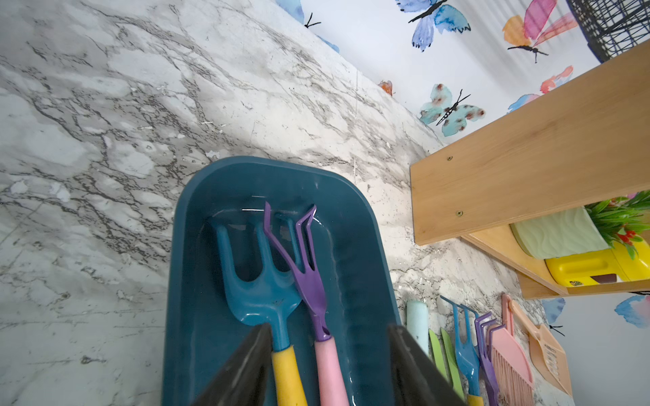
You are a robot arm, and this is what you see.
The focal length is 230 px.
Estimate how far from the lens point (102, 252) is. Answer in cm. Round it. 16 cm
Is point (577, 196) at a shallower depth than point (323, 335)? no
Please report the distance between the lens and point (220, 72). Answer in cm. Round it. 26 cm
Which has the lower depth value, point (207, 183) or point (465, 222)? point (207, 183)
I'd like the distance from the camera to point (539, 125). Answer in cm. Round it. 28 cm
